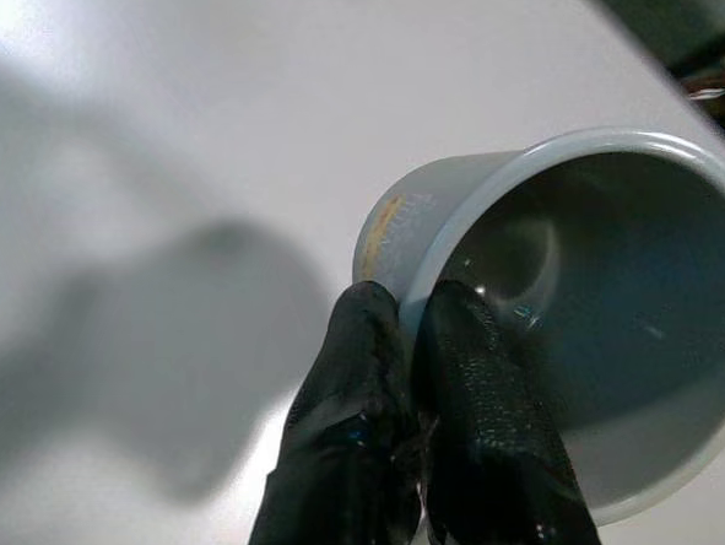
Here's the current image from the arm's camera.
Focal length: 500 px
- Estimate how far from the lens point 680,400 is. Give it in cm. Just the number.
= 11.0
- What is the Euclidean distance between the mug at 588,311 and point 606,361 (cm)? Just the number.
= 1.9
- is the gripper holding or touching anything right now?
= Yes, it has the rim of a whitish-grey cup between its fingers.
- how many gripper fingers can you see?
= two fingers
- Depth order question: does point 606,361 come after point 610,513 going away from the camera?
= yes
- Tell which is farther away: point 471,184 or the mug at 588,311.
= mug at 588,311
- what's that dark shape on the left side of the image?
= It's a shadow cast on the pale surface.
